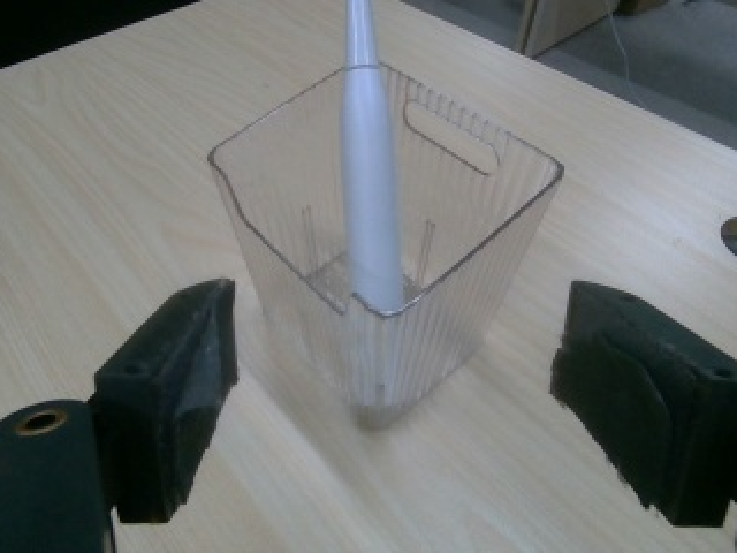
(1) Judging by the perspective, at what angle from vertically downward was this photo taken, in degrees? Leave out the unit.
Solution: 39
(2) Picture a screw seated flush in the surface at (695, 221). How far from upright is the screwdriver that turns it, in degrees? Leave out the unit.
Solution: 0
